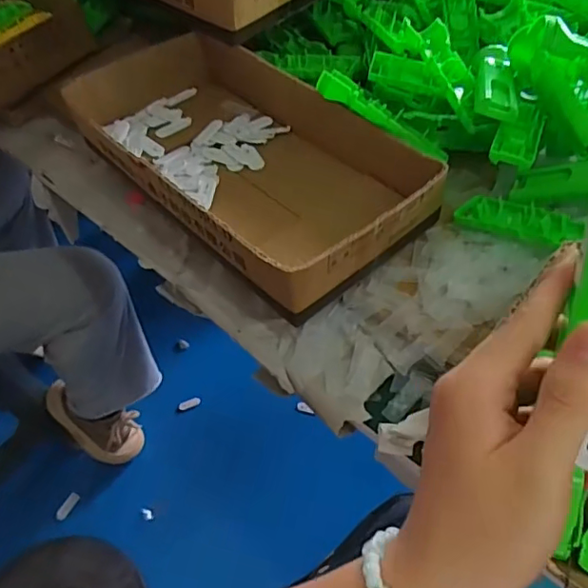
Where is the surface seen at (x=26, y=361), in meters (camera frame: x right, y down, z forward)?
(-0.536, 0.134, 1.126)

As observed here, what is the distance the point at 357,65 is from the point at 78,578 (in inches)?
42.40

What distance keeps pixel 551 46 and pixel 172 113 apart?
1.499 feet

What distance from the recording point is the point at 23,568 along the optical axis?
1.086 m

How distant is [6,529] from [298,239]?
0.994m

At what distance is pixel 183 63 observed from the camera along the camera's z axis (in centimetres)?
75.9

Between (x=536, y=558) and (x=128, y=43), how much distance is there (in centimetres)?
90.4

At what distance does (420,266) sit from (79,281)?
0.544 metres

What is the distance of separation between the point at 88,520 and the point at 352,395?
0.957 meters

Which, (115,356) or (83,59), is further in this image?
(115,356)

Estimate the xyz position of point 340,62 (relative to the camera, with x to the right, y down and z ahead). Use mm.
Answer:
(58, -293, 712)

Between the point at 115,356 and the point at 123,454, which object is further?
the point at 123,454

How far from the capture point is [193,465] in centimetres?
120.3

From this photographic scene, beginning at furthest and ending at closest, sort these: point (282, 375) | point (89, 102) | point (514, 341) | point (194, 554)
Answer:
point (194, 554), point (89, 102), point (282, 375), point (514, 341)

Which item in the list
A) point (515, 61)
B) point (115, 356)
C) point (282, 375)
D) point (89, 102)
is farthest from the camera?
point (115, 356)

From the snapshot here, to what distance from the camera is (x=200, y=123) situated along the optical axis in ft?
2.406

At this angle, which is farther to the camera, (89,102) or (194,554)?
(194,554)

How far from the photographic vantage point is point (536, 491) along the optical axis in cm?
19.7

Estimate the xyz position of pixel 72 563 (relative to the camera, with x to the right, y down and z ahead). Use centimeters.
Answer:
(-44.4, 54.2, 112.9)

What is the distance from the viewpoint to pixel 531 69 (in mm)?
602

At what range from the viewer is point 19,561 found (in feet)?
3.585

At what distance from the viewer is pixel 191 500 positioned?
1178mm

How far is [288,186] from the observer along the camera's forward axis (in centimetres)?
63.9
